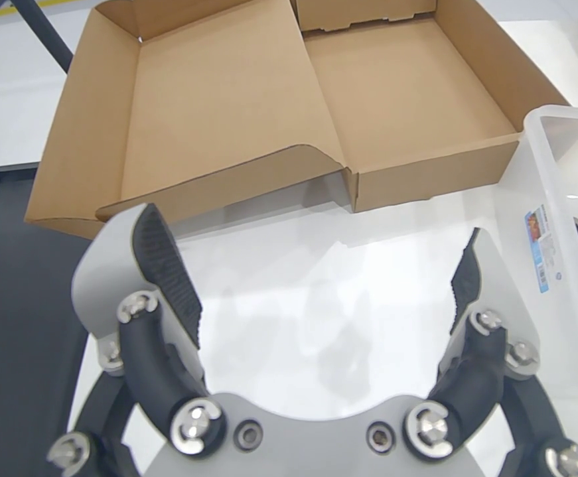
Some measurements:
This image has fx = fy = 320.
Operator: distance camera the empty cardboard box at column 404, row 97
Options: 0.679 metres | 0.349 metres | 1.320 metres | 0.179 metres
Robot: 0.349 metres
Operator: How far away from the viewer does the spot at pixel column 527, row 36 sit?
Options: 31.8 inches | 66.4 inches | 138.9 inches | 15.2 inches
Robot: 15.2 inches
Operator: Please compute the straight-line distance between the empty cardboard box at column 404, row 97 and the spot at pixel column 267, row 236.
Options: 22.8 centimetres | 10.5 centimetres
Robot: 22.8 centimetres
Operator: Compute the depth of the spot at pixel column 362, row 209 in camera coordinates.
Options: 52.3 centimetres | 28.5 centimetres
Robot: 28.5 centimetres
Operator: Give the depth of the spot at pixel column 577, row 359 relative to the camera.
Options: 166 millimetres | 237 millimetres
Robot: 166 millimetres
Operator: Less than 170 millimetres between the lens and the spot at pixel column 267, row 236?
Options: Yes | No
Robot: No
